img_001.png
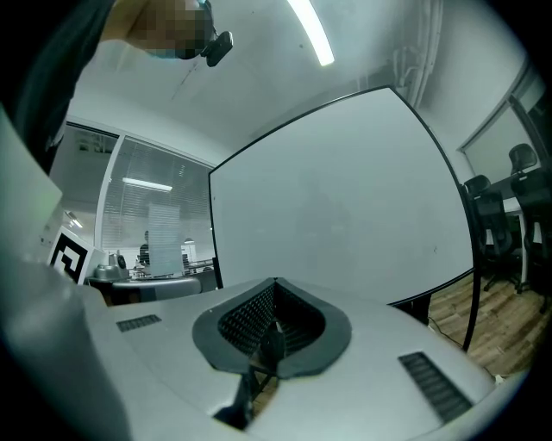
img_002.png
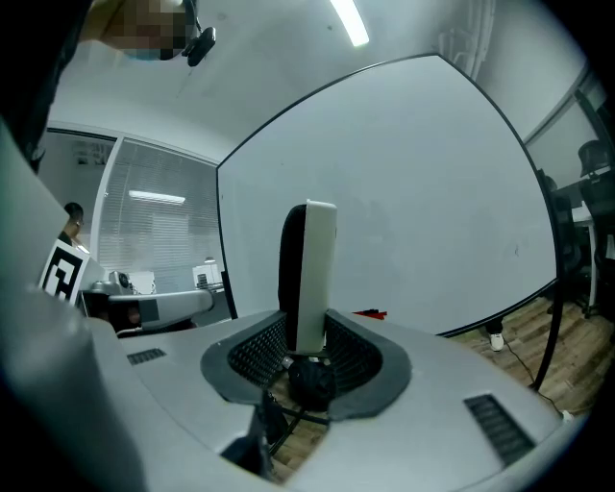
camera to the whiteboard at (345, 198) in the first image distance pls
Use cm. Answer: It's about 39.2 cm away.
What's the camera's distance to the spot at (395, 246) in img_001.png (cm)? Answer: 30.6 cm, roughly.
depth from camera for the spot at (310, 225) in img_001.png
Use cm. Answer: Depth: 43.8 cm.
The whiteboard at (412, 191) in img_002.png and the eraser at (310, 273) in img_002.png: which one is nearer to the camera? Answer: That would be the eraser.
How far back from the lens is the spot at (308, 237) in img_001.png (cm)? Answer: 43.8 cm, roughly.
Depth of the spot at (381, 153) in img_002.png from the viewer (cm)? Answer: About 29.0 cm.
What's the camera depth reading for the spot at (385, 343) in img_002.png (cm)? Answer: The camera is 6.1 cm from the spot at (385, 343) in img_002.png.
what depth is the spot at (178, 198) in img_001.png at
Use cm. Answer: 120.1 cm from the camera.
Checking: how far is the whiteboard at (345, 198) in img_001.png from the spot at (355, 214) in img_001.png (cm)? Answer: It comes to 6.0 cm.
